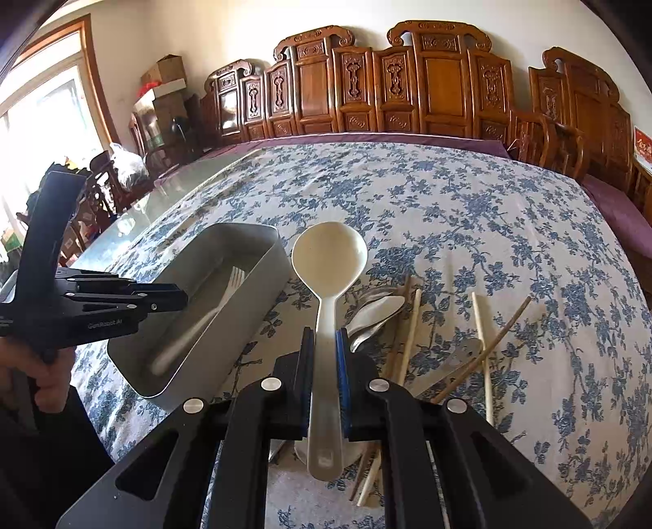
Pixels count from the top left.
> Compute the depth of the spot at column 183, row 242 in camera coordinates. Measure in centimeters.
around 39.5 cm
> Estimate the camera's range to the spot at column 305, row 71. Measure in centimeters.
around 109.6 cm
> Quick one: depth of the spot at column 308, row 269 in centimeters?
around 18.3 cm
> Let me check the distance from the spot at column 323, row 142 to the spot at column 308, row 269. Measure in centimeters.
around 111.9 cm
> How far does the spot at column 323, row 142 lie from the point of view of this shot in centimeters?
around 110.1 cm
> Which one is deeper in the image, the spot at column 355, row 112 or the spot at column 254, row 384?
the spot at column 355, row 112
